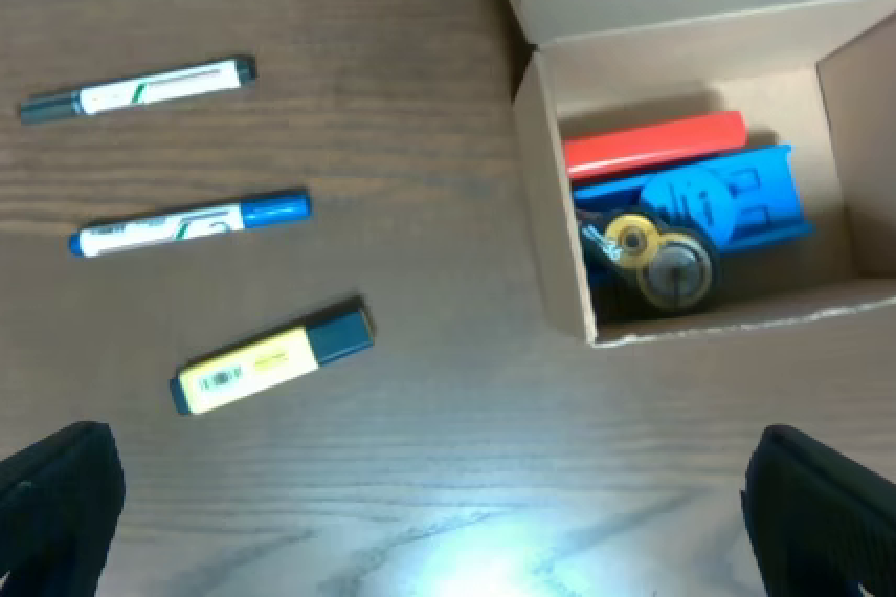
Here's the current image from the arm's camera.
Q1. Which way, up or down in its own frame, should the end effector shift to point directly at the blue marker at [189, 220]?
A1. down

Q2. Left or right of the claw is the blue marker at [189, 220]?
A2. left

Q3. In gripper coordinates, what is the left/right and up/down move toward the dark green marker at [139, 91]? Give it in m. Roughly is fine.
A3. left 0.17 metres, down 0.03 metres

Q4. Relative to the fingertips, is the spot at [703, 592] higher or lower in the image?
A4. lower

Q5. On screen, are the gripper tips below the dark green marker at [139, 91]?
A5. yes

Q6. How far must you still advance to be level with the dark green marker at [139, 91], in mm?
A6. 318 millimetres

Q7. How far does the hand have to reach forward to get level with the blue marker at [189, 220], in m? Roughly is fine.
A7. 0.28 metres

